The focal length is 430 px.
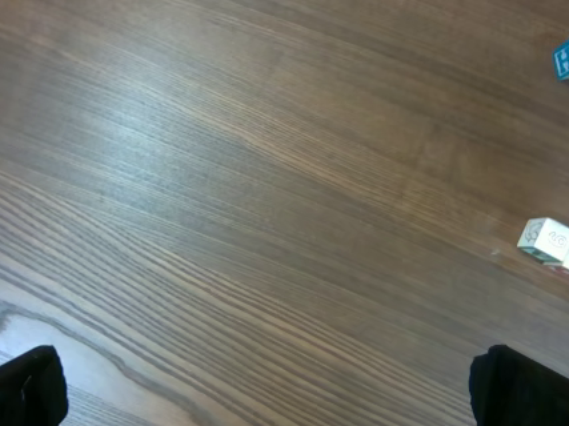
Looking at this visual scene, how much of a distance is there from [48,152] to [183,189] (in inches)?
5.36

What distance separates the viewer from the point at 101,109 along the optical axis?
418 millimetres

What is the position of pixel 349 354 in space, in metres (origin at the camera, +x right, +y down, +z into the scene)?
(0.061, 0.133, 0.403)

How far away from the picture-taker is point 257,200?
1.360ft

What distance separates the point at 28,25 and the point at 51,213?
0.191m

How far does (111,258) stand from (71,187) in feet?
0.262

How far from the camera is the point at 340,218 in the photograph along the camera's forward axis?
41.6 cm

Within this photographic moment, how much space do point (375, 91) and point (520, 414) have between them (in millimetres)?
383

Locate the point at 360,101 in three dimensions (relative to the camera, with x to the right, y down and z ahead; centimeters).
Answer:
(7.5, -10.9, 42.8)

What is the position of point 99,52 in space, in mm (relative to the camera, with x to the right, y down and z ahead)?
(-183, -159, 423)

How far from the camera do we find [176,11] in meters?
0.430

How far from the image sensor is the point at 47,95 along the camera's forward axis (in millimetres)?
417

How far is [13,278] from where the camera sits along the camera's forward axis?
39.9cm

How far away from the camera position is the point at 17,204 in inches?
15.98

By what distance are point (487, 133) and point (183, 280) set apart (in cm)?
32.8

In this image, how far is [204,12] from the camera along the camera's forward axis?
1.415ft

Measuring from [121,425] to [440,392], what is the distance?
0.973ft

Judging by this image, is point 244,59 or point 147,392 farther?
point 244,59

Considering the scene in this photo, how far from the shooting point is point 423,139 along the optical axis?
426 millimetres

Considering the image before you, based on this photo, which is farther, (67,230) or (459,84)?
(459,84)
